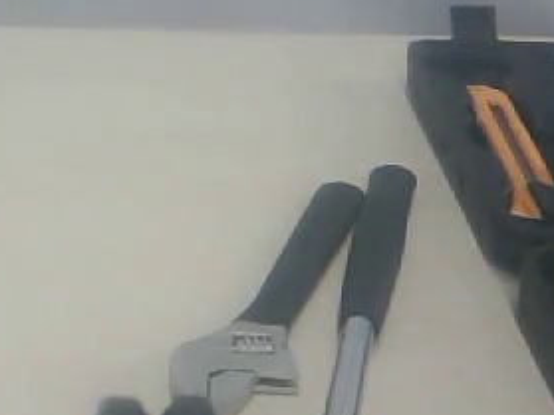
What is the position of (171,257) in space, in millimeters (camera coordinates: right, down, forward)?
(-47, 22, 433)

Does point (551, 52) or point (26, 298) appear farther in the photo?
point (551, 52)

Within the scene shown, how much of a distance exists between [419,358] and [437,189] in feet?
0.386

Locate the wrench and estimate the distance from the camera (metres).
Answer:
(277, 302), 0.399 metres

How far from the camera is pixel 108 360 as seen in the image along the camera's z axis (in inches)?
15.02

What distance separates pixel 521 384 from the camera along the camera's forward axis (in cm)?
38.5

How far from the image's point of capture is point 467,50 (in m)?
0.555

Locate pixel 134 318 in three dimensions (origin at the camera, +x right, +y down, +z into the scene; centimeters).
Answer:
(-5.9, 4.6, 40.0)

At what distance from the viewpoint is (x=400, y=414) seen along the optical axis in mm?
371

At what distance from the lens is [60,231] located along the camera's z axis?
0.436 metres

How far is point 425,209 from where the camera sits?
0.472 m

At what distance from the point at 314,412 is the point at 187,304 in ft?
0.252

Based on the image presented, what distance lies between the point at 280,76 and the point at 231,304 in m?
0.199

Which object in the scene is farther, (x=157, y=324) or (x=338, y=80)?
(x=338, y=80)

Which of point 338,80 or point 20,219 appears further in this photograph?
point 338,80

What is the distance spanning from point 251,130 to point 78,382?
0.194m

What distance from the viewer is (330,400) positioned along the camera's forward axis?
1.194ft

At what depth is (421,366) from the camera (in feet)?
1.275
